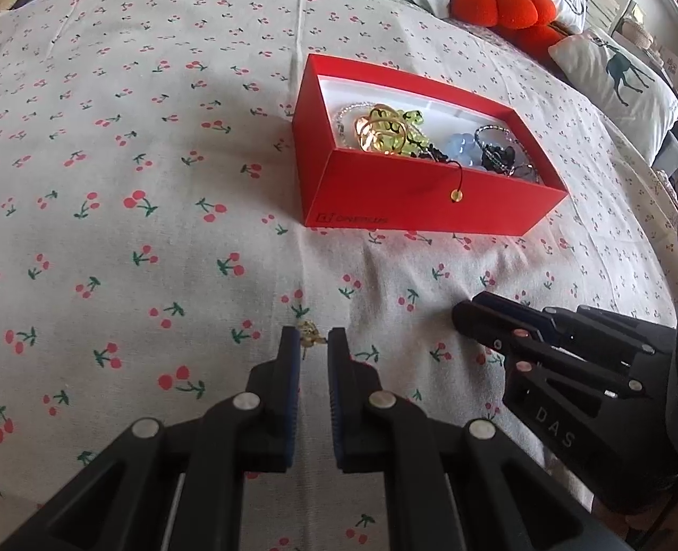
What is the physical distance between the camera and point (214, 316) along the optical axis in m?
0.129

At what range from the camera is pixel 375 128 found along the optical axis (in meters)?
0.167

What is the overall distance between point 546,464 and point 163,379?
198mm

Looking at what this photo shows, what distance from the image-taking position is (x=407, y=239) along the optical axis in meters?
0.188

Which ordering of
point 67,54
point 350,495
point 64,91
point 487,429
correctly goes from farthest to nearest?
point 67,54
point 64,91
point 350,495
point 487,429

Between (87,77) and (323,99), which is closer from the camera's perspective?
(323,99)

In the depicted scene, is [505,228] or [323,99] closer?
[323,99]

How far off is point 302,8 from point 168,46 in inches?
6.62

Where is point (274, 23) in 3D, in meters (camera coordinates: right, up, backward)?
(-0.064, 0.269, -0.268)

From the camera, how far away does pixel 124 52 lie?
7.56 inches

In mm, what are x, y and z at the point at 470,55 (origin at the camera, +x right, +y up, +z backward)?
(193, 302, -356)

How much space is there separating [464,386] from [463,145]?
0.470 feet

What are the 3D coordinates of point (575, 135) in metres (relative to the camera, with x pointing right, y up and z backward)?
(0.395, 0.219, -0.397)

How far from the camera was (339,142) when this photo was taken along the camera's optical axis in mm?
160

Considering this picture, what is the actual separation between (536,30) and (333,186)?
89.1 cm

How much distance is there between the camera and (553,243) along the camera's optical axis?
0.234m

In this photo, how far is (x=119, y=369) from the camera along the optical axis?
0.105 meters

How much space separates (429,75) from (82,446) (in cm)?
41.3

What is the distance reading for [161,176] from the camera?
0.147m

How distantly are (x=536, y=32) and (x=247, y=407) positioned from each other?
3.227 feet

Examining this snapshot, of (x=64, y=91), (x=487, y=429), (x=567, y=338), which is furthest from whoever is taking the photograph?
(x=64, y=91)

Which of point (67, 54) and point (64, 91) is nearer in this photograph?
point (64, 91)

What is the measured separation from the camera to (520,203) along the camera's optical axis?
0.185 metres
